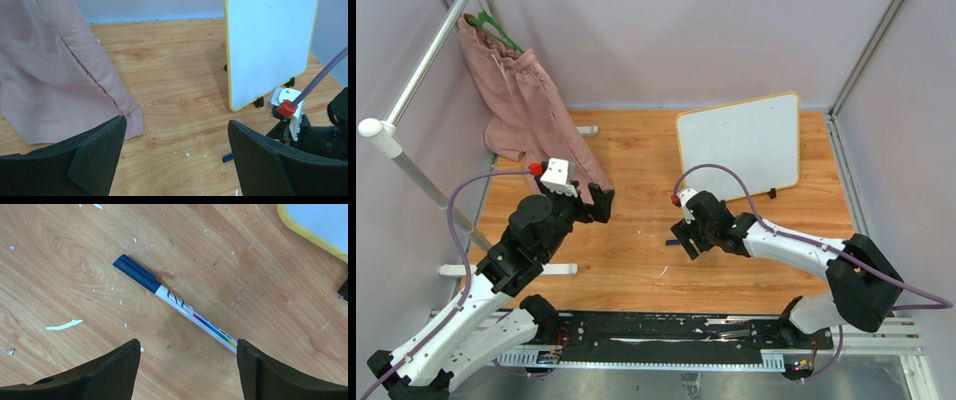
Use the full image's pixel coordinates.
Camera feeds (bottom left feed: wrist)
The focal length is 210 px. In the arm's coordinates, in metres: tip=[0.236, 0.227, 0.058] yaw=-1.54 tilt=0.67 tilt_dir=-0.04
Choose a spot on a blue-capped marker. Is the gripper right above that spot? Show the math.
Blue-capped marker: pixel (177, 306)
Where the gripper would land: (187, 329)
Offset right in the image ≈ -0.008 m
Offset up in the image ≈ 0.022 m
Image right, in the arm's axes = (cos(yaw), sin(yaw)) = (cos(-1.54), sin(-1.54)) = (0.031, -1.000)
Image up, in the arm's axes = (-sin(yaw), cos(yaw)) = (1.000, 0.031)
Move = offset right × image right + offset up × image up = -0.008 × (0.031, -1.000) + 0.022 × (1.000, 0.031) = (0.022, 0.009) m
New position = tip + move = (0.236, 0.227) + (0.022, 0.009) = (0.258, 0.236) m
Distance to move = √(0.022² + 0.009²) = 0.024 m
Lined up (within 0.02 m)? 0.024 ≥ 0.02, so no
